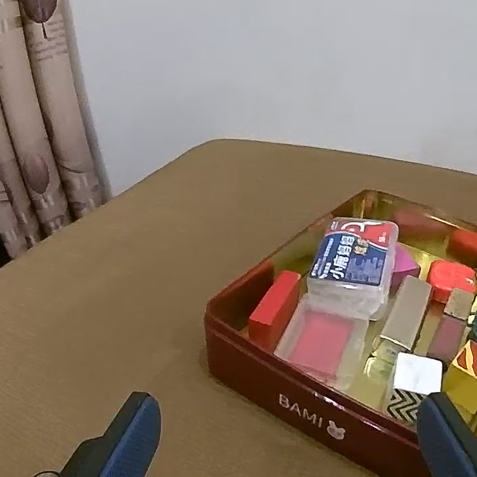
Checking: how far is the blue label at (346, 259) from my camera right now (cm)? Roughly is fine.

28cm

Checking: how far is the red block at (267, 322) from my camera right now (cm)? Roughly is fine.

24cm

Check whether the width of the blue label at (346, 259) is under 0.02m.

no

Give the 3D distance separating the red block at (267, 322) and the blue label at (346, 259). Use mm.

77mm

